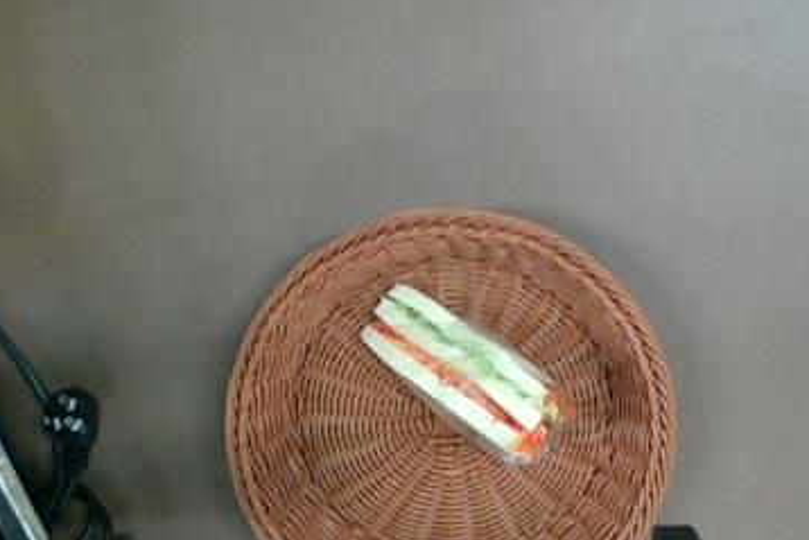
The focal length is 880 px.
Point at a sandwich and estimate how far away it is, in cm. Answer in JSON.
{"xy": [459, 369], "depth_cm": 52.5}
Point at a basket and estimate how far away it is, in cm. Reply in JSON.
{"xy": [324, 462], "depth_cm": 61.6}
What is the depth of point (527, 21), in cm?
59.5
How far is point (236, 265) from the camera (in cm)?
61.1
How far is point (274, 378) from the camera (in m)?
0.583
